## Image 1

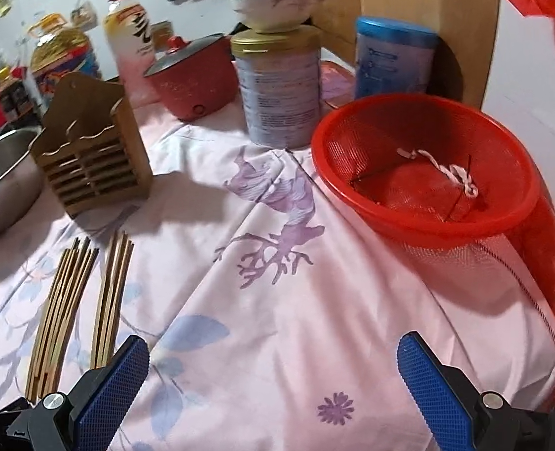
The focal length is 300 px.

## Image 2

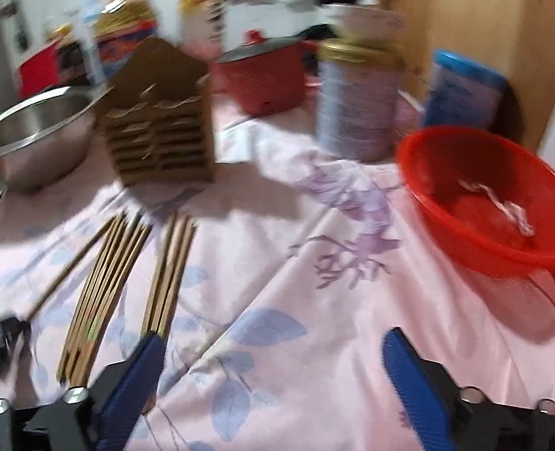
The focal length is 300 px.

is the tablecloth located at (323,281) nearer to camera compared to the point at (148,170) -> Yes
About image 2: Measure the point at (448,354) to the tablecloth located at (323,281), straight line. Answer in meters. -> 0.137 meters
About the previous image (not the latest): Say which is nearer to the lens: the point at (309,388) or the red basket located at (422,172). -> The point at (309,388)
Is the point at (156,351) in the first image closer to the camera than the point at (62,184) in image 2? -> Yes
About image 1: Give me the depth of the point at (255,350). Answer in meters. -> 0.240 meters
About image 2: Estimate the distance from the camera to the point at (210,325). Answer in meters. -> 0.247 meters
